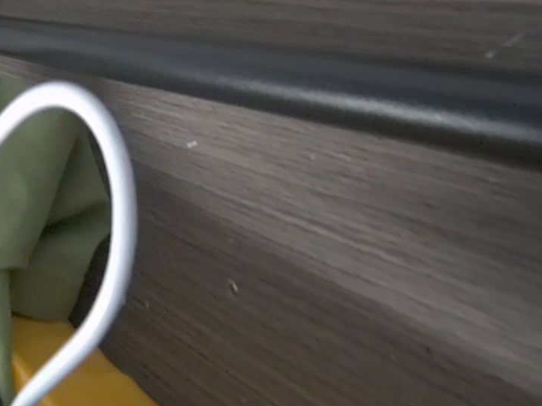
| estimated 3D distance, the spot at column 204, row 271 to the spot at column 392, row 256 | 6 cm |
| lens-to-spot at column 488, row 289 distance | 15 cm |
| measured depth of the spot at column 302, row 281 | 17 cm |
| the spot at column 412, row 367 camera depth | 16 cm |
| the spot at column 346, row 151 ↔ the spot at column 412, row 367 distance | 6 cm |
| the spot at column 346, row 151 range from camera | 17 cm |
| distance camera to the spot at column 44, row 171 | 17 cm |
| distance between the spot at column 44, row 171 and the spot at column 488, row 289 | 14 cm |
